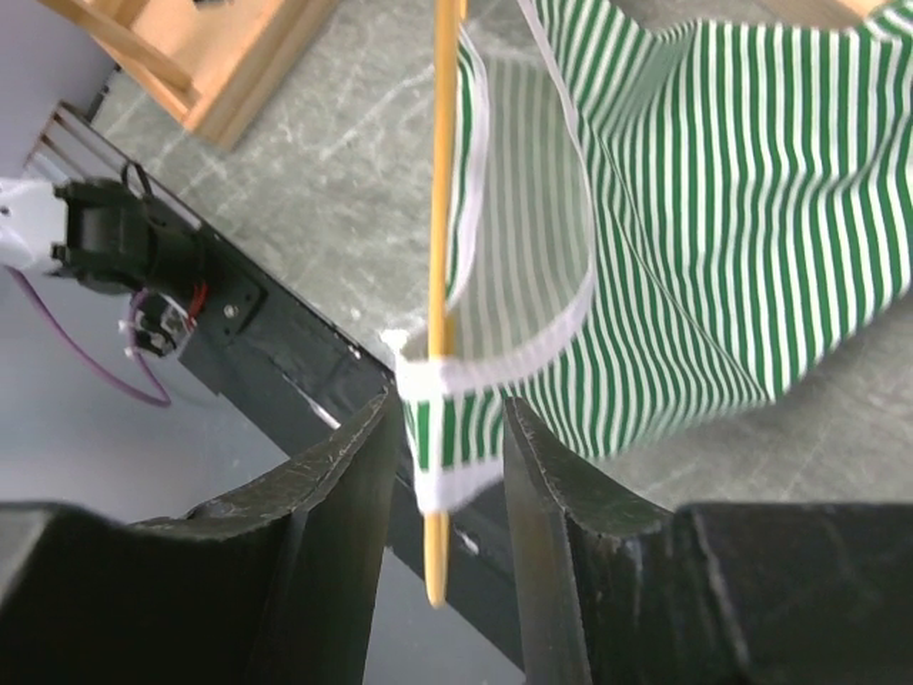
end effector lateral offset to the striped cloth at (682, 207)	13.7 cm right.
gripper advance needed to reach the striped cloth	20.4 cm.
